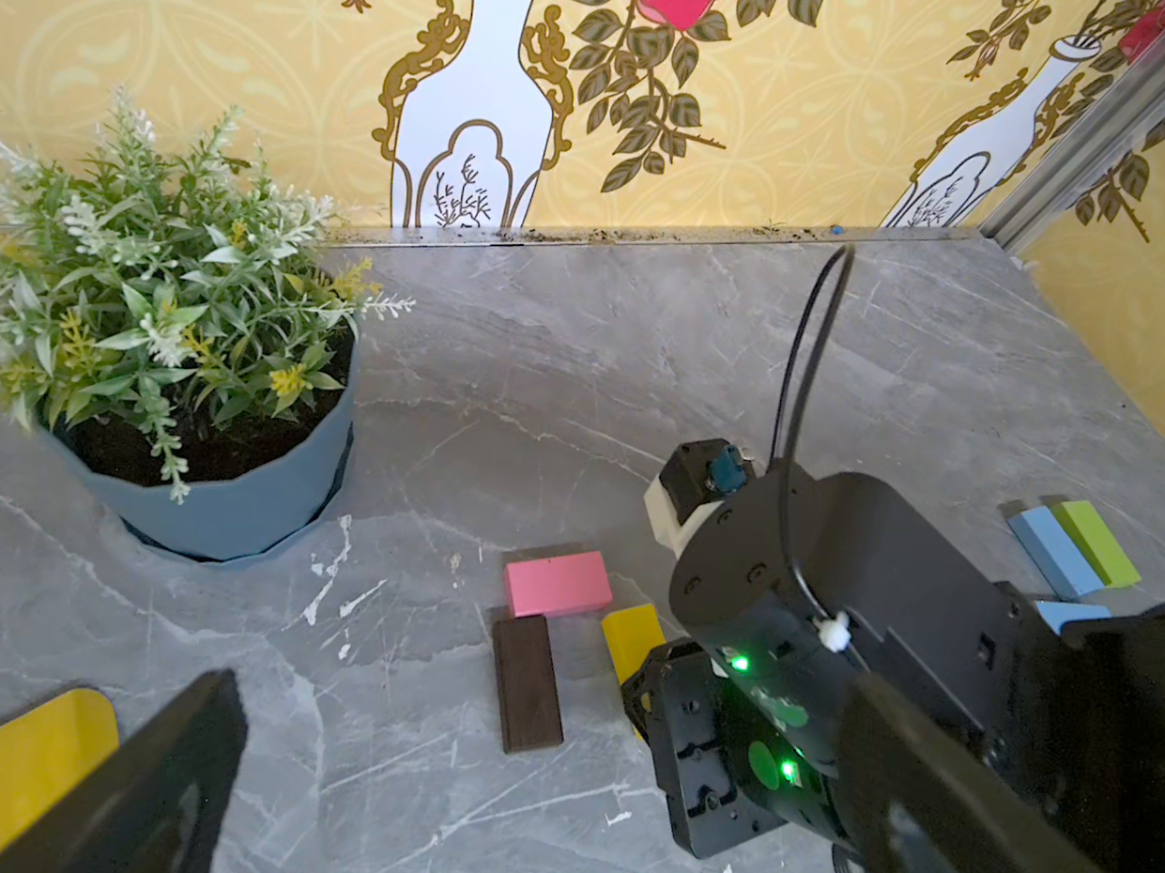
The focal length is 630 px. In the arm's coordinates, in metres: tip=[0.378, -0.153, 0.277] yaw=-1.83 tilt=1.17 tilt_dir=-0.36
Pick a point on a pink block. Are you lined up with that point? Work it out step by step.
Pink block: at (557, 587)
Going straight down, the gripper lands at: (401, 841)
Offset right in the picture ≈ 0.075 m
Offset up in the picture ≈ 0.112 m
Picture right, in the arm's axes = (cos(yaw), sin(yaw)) = (cos(-1.83), sin(-1.83)) = (-0.256, -0.967)
Picture up, in the arm's axes = (-sin(yaw), cos(yaw)) = (0.967, -0.256)
Move = offset right × picture right + offset up × picture up = 0.075 × (-0.256, -0.967) + 0.112 × (0.967, -0.256) = (0.089, -0.101) m
Target = tip + move = (0.378, -0.153) + (0.089, -0.101) = (0.467, -0.254) m
Distance to move = √(0.089² + (-0.101)²) = 0.135 m
Lined up (within 0.02 m)? 0.135 ≥ 0.02, so no
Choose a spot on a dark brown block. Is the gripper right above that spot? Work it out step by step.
Dark brown block: at (519, 637)
Going straight down, the gripper lands at: (401, 841)
Offset right in the picture ≈ 0.053 m
Offset up in the picture ≈ 0.084 m
Picture right, in the arm's axes = (cos(yaw), sin(yaw)) = (cos(-1.83), sin(-1.83)) = (-0.256, -0.967)
Picture up, in the arm's axes = (-sin(yaw), cos(yaw)) = (0.967, -0.256)
Move = offset right × picture right + offset up × picture up = 0.053 × (-0.256, -0.967) + 0.084 × (0.967, -0.256) = (0.068, -0.073) m
Target = tip + move = (0.378, -0.153) + (0.068, -0.073) = (0.446, -0.226) m
Distance to move = √(0.068² + (-0.073)²) = 0.100 m
Lined up (within 0.02 m)? 0.100 ≥ 0.02, so no
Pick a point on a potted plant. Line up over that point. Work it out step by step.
Potted plant: at (157, 332)
Going straight down, the gripper lands at: (401, 841)
Offset right in the picture ≈ -0.103 m
Offset up in the picture ≈ 0.108 m
Picture right, in the arm's axes = (cos(yaw), sin(yaw)) = (cos(-1.83), sin(-1.83)) = (-0.256, -0.967)
Picture up, in the arm's axes = (-sin(yaw), cos(yaw)) = (0.967, -0.256)
Move = offset right × picture right + offset up × picture up = -0.103 × (-0.256, -0.967) + 0.108 × (0.967, -0.256) = (0.131, 0.072) m
Target = tip + move = (0.378, -0.153) + (0.131, 0.072) = (0.509, -0.081) m
Distance to move = √(0.131² + 0.072²) = 0.149 m
Lined up already (within 0.02 m)? 0.149 ≥ 0.02, so no
